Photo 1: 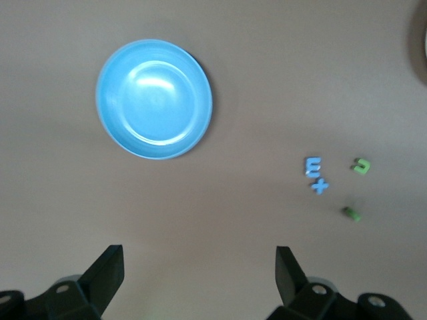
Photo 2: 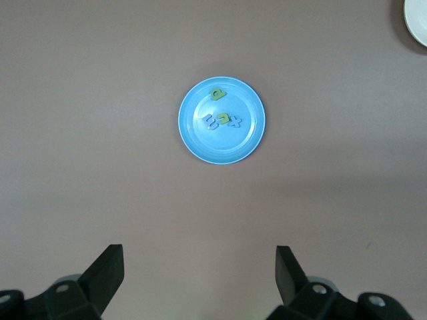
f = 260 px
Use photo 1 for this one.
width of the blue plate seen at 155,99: 0.20 meters.
